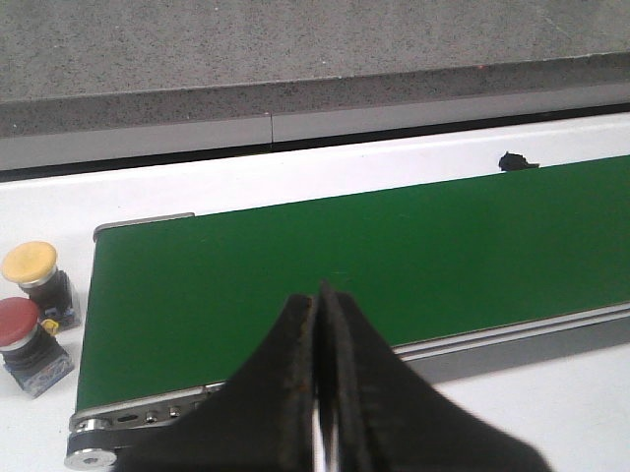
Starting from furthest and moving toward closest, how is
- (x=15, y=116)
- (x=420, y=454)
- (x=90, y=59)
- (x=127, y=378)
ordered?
1. (x=90, y=59)
2. (x=15, y=116)
3. (x=127, y=378)
4. (x=420, y=454)

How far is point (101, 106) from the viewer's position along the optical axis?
48.5 cm

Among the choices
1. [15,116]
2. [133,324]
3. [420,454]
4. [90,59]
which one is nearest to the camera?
[420,454]

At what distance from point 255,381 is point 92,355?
28.3cm

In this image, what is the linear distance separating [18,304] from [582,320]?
39.4 centimetres

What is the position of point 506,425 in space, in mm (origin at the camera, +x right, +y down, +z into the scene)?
(139, 154, 355)

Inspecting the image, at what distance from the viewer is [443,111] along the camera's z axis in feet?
1.916

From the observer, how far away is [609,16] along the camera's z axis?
0.632 m

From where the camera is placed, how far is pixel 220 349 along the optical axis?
0.317 metres

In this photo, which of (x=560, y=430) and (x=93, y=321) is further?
(x=560, y=430)

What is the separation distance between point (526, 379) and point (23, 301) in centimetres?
37.3

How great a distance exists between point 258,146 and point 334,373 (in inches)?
19.79

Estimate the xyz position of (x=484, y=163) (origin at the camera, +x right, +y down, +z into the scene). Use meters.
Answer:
(0.197, -0.059, 0.564)

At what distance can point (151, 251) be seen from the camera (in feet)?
1.223

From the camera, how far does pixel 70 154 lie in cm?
52.7

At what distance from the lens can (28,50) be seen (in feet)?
1.743

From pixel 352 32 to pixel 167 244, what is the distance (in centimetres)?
35.4

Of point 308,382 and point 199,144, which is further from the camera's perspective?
point 199,144

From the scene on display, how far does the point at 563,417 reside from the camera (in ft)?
1.176

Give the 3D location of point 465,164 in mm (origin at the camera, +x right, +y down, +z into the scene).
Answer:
(173, -58, 563)

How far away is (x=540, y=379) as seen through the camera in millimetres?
379

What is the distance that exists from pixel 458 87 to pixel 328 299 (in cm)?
50.3

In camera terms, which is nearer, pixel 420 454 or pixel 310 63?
pixel 420 454
